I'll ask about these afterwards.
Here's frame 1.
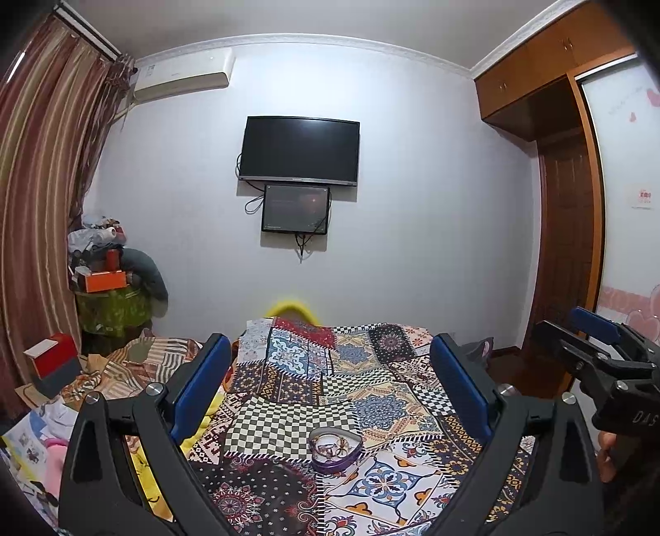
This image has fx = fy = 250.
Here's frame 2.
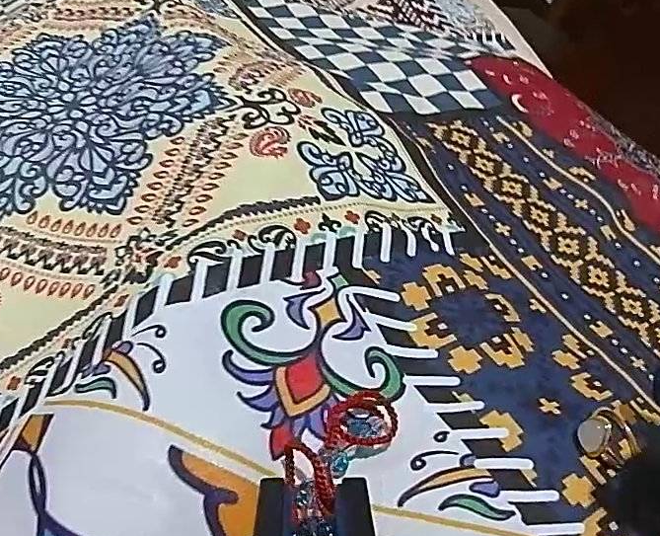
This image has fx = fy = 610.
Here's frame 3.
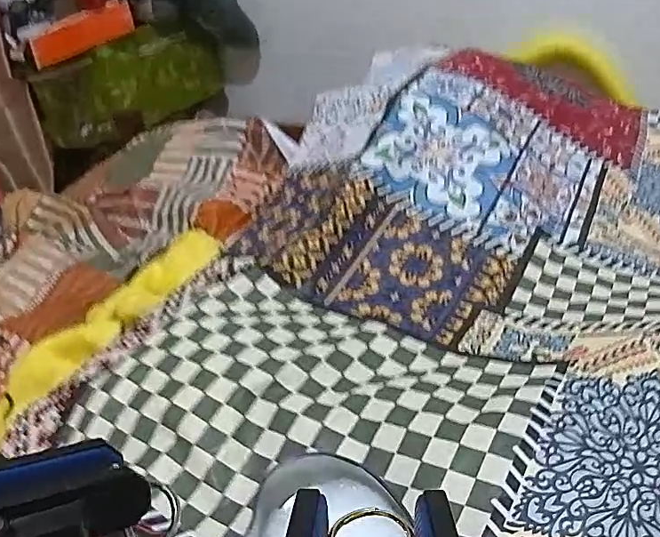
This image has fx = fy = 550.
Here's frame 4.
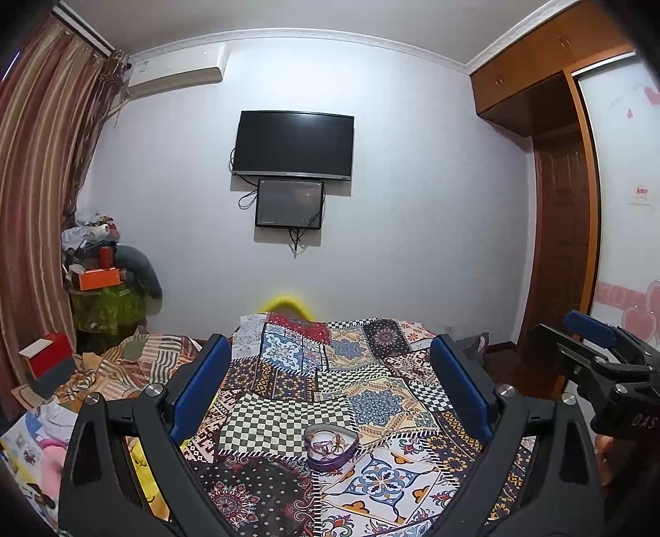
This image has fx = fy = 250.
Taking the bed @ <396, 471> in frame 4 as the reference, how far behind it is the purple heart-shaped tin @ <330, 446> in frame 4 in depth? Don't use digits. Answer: Eight centimetres.
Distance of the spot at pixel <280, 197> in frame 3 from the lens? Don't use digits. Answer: Fifty-two centimetres.
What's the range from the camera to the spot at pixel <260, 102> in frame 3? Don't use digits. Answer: One hundred sixty-nine centimetres.
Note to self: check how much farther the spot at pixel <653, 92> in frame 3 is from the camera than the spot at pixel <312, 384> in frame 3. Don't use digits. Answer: Seventy-four centimetres.
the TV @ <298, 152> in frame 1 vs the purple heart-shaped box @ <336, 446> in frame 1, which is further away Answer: The TV.
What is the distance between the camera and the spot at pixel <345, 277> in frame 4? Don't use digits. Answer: One hundred sixty-one centimetres.
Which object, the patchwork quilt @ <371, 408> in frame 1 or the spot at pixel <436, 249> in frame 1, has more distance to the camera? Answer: The spot at pixel <436, 249> in frame 1.
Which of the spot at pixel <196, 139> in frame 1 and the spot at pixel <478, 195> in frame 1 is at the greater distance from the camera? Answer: The spot at pixel <478, 195> in frame 1.
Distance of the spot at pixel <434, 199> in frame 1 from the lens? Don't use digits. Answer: One hundred sixty centimetres.
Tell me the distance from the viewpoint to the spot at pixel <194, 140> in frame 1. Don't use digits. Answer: One hundred thirty-nine centimetres.
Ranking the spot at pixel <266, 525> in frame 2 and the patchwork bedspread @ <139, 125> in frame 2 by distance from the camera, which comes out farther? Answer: The patchwork bedspread @ <139, 125> in frame 2.
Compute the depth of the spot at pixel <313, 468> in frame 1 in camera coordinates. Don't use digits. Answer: Thirty-four centimetres.
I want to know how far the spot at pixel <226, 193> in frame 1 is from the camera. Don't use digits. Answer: One hundred forty-seven centimetres.
